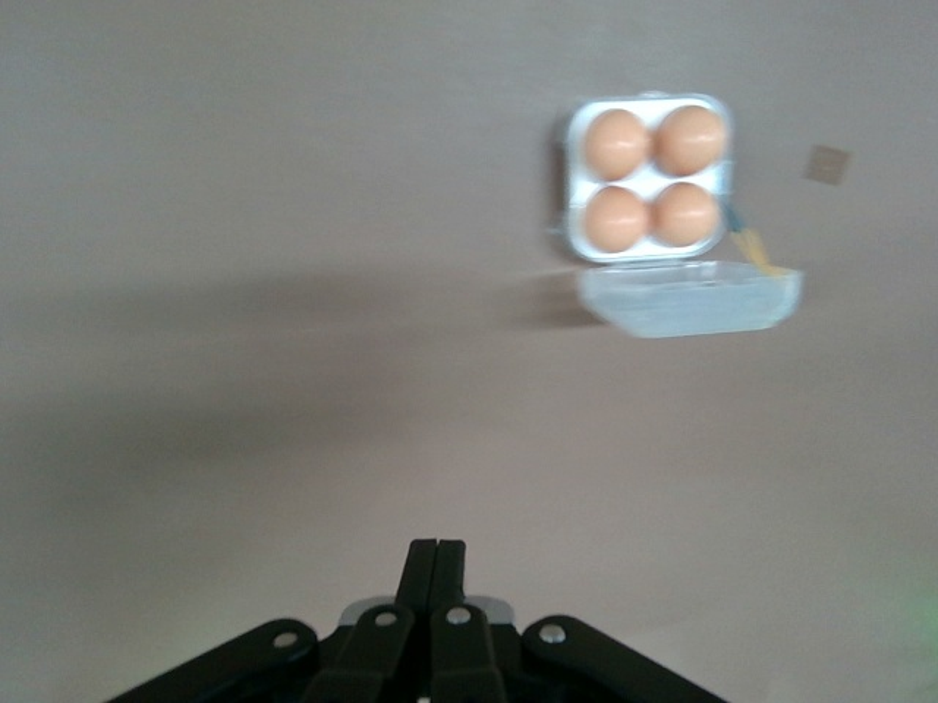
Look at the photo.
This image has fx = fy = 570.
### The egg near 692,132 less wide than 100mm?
Yes

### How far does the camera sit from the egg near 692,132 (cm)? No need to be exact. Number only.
33

